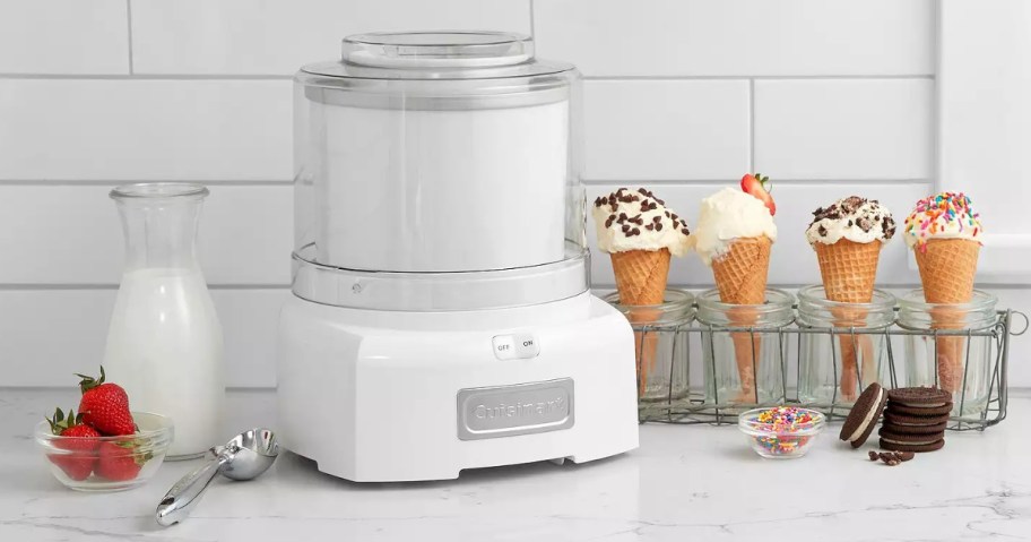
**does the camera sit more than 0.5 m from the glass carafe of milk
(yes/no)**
yes

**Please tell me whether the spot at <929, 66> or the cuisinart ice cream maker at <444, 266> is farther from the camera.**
It's the spot at <929, 66>.

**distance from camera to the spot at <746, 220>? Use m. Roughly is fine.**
1.4 m or so.

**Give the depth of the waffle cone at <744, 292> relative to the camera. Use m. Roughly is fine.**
1.4 m or so.

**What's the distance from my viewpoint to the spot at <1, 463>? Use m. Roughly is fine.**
About 1.3 m from the camera.

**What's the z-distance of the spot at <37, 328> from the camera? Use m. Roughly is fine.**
The depth is 1.5 m.

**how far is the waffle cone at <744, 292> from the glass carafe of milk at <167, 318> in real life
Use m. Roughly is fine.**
My estimate is 0.4 m.

